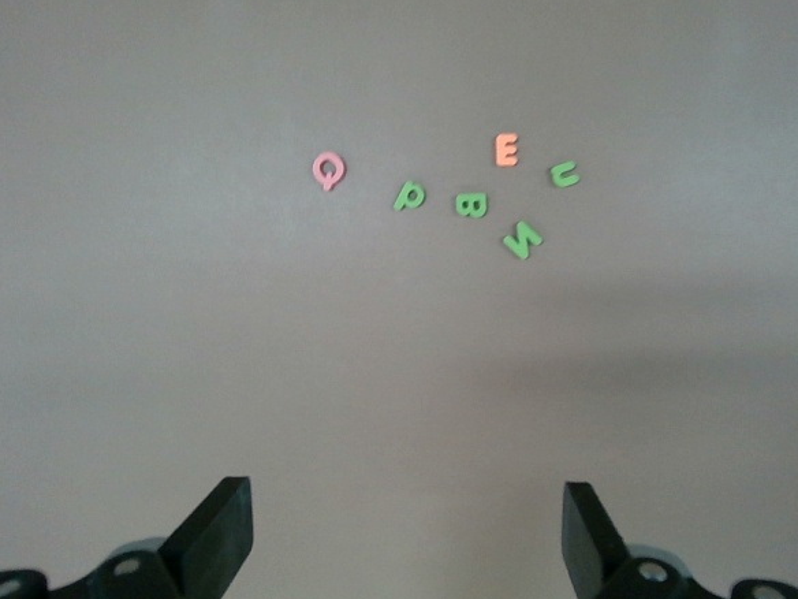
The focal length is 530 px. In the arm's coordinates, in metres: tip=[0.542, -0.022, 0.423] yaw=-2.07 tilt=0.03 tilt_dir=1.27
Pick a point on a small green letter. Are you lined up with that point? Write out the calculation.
Small green letter: pixel (472, 205)
Going straight down, the gripper lands at: (445, 326)
Offset right in the picture ≈ 0.030 m
Offset up in the picture ≈ 0.130 m
Picture right, in the arm's axes = (cos(yaw), sin(yaw)) = (cos(-2.07), sin(-2.07)) = (-0.479, -0.878)
Picture up, in the arm's axes = (-sin(yaw), cos(yaw)) = (0.878, -0.479)
Move = offset right × picture right + offset up × picture up = 0.030 × (-0.479, -0.878) + 0.130 × (0.878, -0.479) = (0.100, -0.089) m
Target = tip + move = (0.542, -0.022) + (0.100, -0.089) = (0.642, -0.111) m
Length of the move = √(0.100² + (-0.089)²) = 0.134 m
Lined up (within 0.02 m)? 0.134 ≥ 0.02, so no
